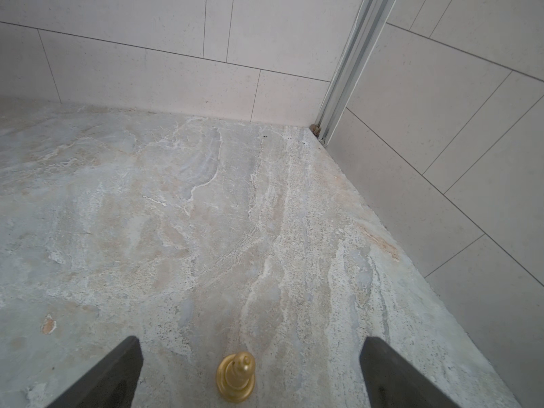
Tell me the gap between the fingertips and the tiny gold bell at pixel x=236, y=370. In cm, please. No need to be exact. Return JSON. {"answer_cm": 5}
